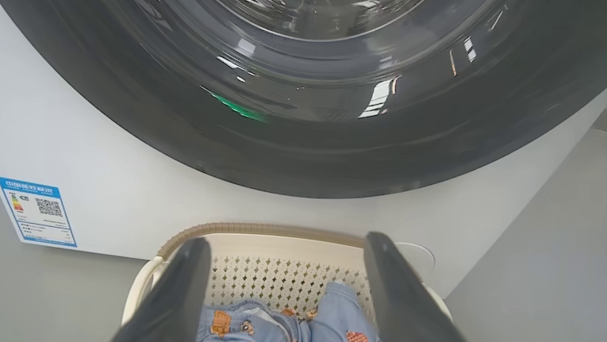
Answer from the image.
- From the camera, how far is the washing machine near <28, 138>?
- 37.3cm
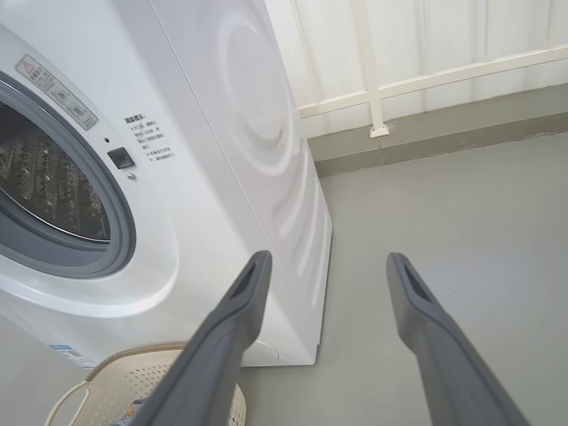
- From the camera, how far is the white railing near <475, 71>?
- 85.2cm
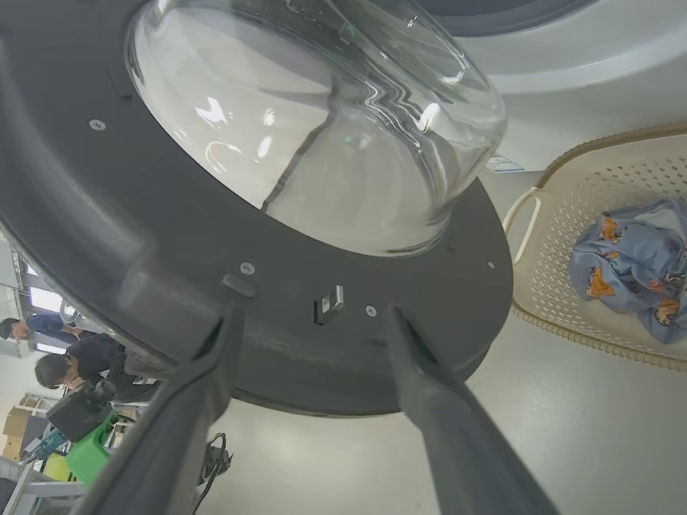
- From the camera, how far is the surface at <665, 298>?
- 41.0cm
